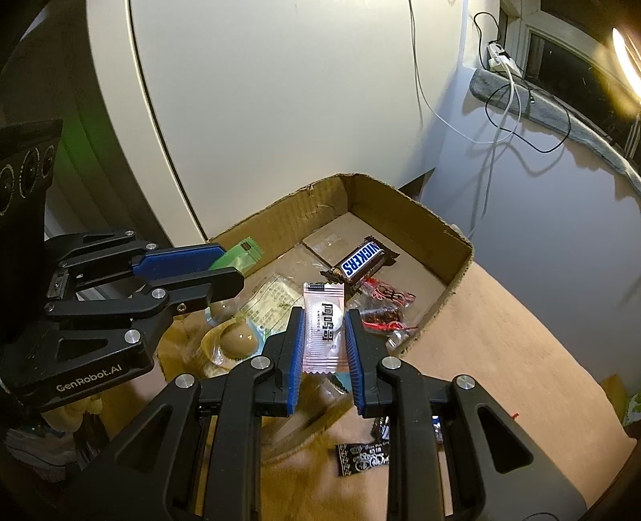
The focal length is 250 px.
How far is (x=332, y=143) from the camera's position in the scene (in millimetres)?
336

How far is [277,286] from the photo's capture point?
7.72 inches

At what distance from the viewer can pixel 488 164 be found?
483mm

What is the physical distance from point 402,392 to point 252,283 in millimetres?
204

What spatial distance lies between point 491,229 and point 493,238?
0.025 meters

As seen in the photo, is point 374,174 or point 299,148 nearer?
point 299,148

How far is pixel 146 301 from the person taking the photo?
0.086 meters

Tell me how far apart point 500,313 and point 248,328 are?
24.6cm

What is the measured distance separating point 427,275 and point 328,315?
16.0 centimetres

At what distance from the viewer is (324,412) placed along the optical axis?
0.530 feet

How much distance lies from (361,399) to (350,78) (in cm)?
35.3

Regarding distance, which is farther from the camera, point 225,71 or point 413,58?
point 413,58

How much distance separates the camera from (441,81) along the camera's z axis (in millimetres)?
391

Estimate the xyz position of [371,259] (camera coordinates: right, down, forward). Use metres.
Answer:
(0.045, 0.005, 0.224)

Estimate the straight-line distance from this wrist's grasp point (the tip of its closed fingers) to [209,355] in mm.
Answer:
89

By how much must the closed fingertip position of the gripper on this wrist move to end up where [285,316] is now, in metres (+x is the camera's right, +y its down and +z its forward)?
(-0.028, 0.009, 0.046)

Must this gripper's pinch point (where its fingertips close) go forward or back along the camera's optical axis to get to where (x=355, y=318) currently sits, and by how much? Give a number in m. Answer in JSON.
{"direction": "back", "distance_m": 0.023}

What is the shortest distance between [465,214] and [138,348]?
743 mm

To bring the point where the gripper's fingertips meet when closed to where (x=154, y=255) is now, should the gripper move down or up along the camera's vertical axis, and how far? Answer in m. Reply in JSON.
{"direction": "up", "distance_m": 0.036}

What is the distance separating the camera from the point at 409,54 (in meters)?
0.295

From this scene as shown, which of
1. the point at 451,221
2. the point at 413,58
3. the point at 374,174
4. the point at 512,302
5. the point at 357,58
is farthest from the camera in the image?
the point at 451,221

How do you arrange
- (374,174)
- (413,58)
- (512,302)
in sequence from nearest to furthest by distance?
(512,302) < (413,58) < (374,174)

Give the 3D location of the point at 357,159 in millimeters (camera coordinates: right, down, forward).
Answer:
(60, -160, 395)

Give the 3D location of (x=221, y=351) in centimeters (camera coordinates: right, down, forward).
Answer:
(-7.0, 6.8, 15.3)

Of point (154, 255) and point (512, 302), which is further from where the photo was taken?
point (512, 302)

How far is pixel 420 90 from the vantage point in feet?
1.230

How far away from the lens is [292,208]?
0.244 m
